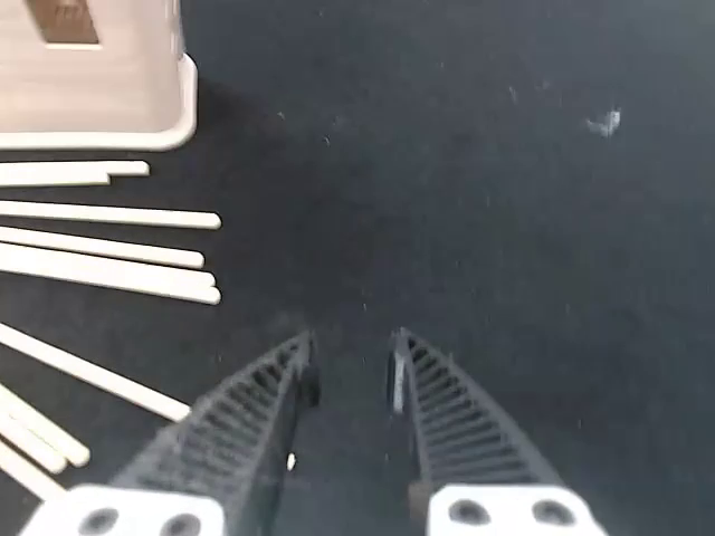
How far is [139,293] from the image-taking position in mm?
204

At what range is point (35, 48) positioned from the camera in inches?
7.88

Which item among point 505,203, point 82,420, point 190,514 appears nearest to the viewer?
point 190,514

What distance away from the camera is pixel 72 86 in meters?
0.219

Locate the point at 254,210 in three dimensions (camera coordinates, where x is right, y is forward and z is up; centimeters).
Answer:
(-4.3, 22.7, 2.3)

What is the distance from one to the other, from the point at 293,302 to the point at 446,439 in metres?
0.124

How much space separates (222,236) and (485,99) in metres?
0.159

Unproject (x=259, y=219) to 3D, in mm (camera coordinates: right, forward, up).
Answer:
(-41, 226, 19)

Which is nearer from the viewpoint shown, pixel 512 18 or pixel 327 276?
pixel 327 276

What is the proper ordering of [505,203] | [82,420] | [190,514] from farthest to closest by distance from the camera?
[505,203]
[82,420]
[190,514]

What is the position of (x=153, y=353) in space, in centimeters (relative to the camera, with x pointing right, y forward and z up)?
(-7.5, 19.4, -3.5)

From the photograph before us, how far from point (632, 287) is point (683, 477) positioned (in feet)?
0.266

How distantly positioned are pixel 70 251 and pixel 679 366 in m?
0.263

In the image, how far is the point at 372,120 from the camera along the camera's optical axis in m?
0.259

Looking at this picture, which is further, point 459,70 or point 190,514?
point 459,70

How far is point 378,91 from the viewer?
269mm

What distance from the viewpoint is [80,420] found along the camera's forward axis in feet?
0.592

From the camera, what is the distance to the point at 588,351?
8.53 inches

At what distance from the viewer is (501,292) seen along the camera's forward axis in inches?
8.81

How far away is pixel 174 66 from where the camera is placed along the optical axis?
228 mm

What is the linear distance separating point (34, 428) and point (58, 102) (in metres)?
0.138

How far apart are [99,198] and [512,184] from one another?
191mm
